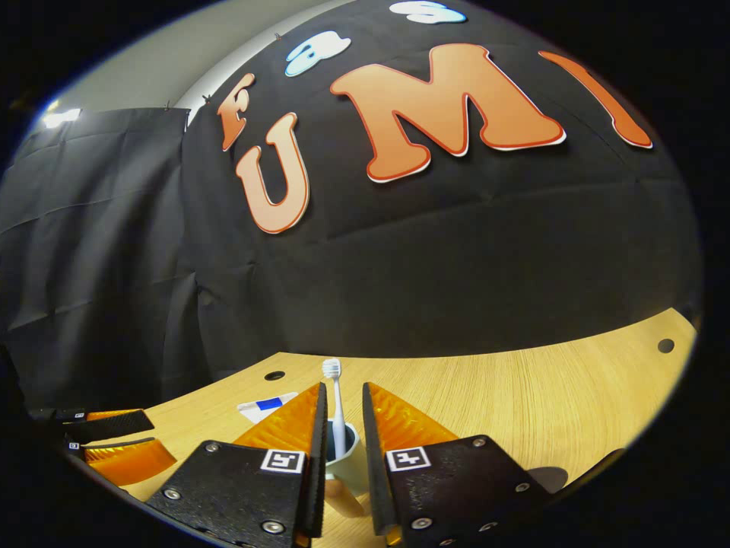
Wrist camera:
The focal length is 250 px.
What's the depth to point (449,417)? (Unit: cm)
about 26.1 cm

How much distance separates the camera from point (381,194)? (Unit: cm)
about 43.2 cm

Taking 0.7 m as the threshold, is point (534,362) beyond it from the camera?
no

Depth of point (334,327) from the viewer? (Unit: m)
about 0.581 m

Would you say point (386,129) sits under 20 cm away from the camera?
no

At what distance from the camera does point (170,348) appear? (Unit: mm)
about 646 mm

